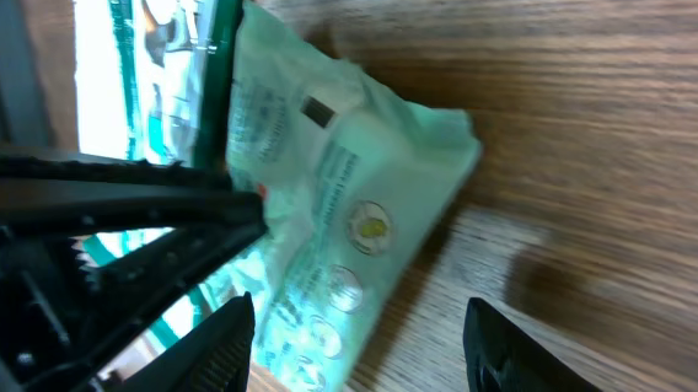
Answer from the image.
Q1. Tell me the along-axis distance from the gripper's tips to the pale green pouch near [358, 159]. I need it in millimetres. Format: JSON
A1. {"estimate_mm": 15}

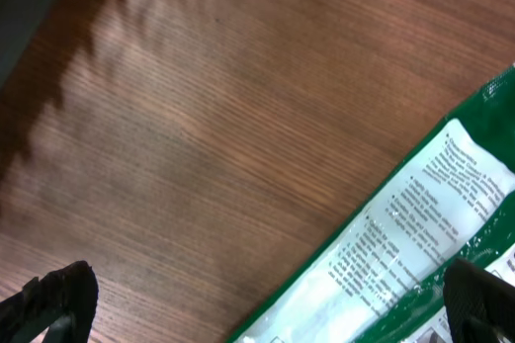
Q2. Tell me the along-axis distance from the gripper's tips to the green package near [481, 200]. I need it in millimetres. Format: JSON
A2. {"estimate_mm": 81}

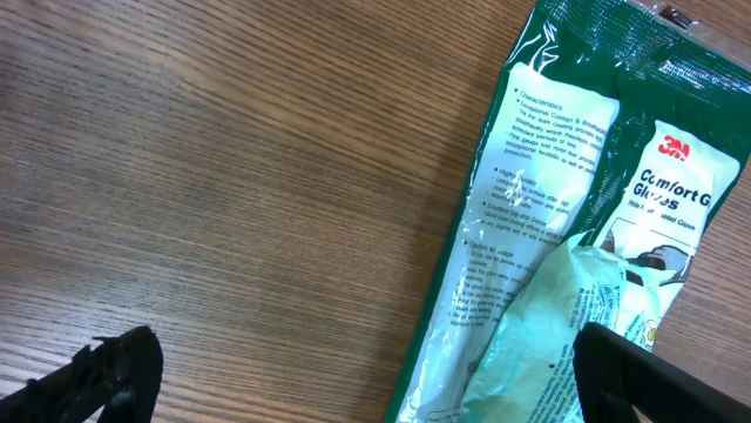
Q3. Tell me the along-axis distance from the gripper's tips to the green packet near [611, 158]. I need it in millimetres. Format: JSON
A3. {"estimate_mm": 90}

